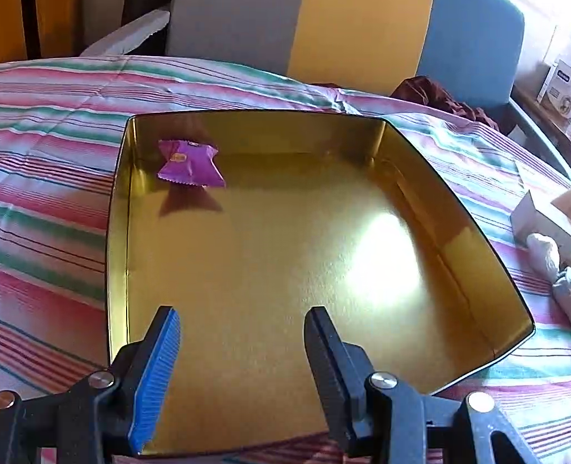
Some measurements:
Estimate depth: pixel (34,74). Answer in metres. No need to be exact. 0.41 m from the camera.
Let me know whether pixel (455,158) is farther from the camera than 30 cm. Yep
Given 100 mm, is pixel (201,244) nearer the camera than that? Nope
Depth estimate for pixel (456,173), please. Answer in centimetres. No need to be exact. The camera is 43 cm from pixel (456,173).
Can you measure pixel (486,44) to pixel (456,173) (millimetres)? Somewhere around 751 mm.
